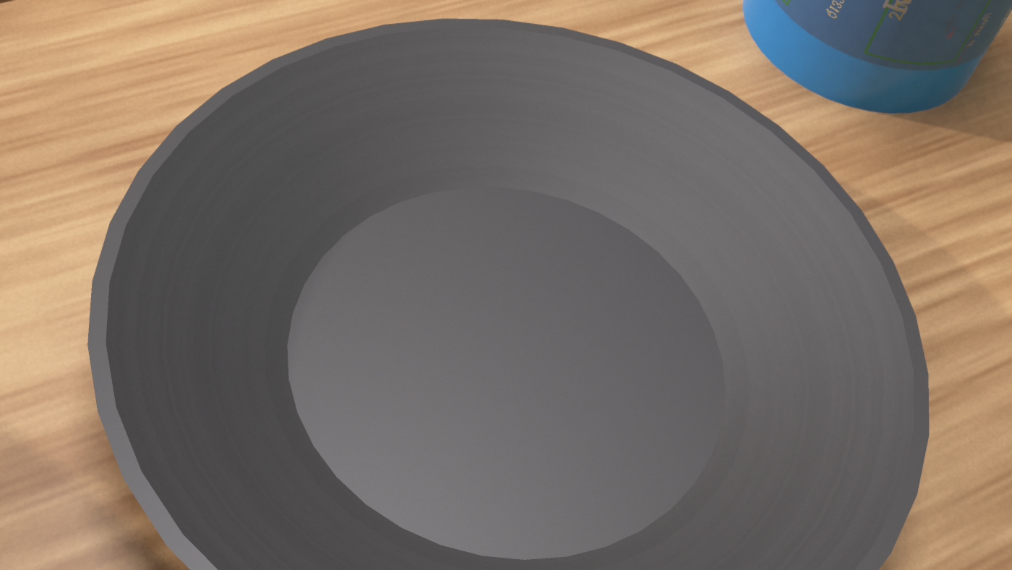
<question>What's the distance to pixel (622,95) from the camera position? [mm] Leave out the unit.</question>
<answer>272</answer>
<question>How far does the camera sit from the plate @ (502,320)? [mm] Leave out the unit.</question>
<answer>247</answer>
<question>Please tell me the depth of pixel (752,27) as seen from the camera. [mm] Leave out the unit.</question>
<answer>318</answer>
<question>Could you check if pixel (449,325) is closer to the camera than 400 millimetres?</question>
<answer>Yes.</answer>
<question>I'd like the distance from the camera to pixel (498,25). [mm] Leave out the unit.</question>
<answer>273</answer>
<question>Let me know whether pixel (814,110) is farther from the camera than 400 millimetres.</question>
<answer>No.</answer>
